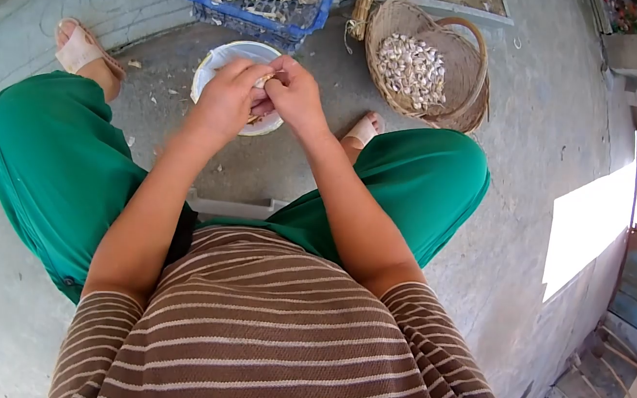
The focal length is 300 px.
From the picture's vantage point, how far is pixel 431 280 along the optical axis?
3.532 feet

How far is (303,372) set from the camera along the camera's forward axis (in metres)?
0.192

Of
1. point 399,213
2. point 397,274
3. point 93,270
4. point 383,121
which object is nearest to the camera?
point 93,270

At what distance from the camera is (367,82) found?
84.3 cm

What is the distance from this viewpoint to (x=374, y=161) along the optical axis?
0.486m

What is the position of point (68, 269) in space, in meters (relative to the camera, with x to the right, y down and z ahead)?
(-0.306, 0.081, 0.265)

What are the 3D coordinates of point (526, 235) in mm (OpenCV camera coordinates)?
(1091, 166, 1276)

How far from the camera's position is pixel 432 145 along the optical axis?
0.417 meters

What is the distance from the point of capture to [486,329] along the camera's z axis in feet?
4.666

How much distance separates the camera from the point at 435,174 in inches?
16.07

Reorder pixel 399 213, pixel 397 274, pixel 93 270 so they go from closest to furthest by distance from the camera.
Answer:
pixel 93 270 → pixel 397 274 → pixel 399 213

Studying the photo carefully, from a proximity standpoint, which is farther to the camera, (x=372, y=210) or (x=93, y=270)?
(x=372, y=210)

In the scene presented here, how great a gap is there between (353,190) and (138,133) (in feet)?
2.052

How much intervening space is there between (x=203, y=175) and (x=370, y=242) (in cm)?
54.8

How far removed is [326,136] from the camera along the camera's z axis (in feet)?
1.227

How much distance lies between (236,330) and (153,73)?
0.741 m

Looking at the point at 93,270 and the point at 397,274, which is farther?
the point at 397,274

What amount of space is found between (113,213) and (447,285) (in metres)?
1.180

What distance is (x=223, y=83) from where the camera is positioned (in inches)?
12.40

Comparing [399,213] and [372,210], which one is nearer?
[372,210]

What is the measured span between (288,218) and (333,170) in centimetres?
12.9

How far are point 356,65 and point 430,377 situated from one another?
819 mm

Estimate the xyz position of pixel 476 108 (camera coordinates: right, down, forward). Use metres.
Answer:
(0.512, -0.296, 0.838)
